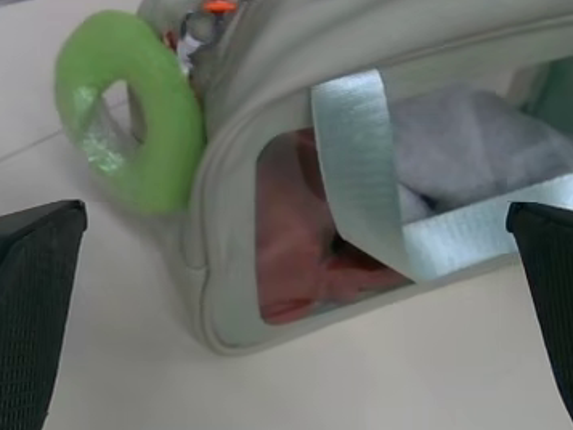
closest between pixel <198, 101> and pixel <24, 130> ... Pixel <198, 101>.
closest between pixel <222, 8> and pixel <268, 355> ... Pixel <222, 8>.
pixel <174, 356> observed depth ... 27.8 centimetres.
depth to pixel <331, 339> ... 29.3 centimetres.
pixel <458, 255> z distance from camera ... 26.1 centimetres.
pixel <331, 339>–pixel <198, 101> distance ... 13.5 centimetres.
